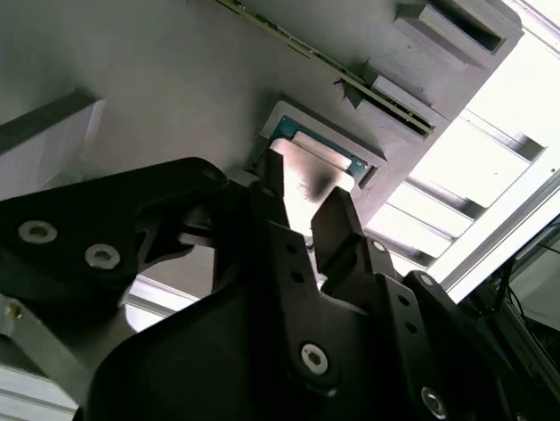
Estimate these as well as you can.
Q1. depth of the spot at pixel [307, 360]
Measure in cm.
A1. 6 cm.

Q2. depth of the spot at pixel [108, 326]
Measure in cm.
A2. 7 cm.

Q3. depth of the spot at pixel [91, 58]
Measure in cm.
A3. 15 cm.

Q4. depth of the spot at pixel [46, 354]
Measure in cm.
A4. 6 cm.

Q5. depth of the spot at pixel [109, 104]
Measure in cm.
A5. 16 cm.

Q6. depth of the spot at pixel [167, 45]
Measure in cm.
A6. 15 cm.

